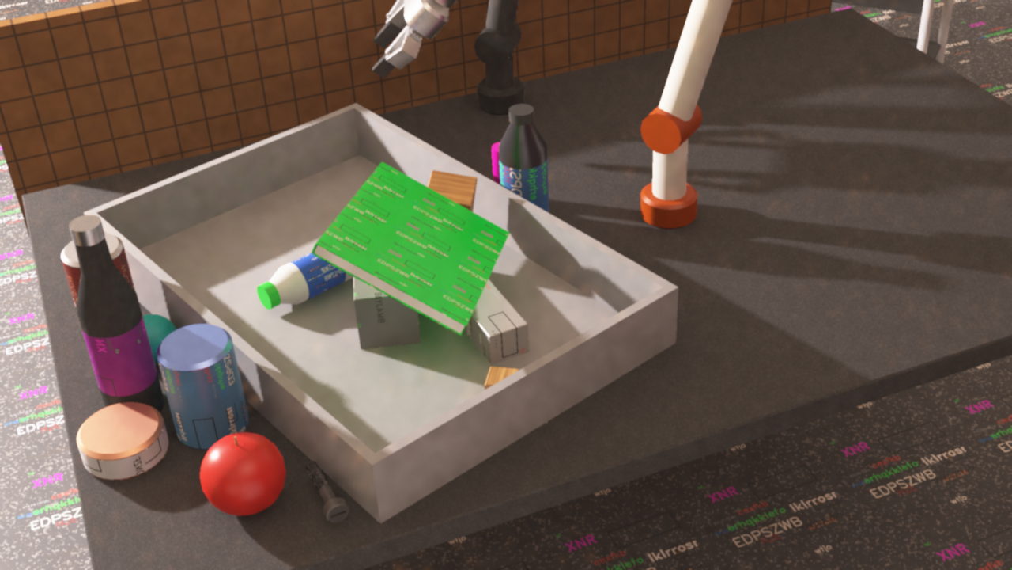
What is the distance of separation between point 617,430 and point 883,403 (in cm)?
113.5

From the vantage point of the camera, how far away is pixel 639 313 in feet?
4.39

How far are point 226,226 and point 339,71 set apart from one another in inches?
14.45

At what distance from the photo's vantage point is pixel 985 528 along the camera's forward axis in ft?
6.66

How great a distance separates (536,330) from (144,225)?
526 mm

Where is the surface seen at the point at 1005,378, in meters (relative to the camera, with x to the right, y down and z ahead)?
(0.904, 0.170, 2.323)

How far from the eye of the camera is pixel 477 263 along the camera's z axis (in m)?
1.39

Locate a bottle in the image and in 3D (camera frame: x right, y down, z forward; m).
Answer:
(524,157), at (0.022, -0.151, 1.531)

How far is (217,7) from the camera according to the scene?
1.77 meters

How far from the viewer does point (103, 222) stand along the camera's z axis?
152.6 centimetres

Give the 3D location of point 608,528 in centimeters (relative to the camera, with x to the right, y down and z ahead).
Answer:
(16.5, 39.2, 206.7)

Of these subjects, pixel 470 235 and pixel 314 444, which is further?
pixel 470 235

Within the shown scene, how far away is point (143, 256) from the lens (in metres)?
1.46

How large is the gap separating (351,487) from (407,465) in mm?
69

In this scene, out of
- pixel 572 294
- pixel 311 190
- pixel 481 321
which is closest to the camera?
pixel 481 321

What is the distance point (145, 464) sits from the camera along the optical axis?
1269 mm

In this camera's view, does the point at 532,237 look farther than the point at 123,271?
Yes

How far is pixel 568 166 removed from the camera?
173.2 centimetres
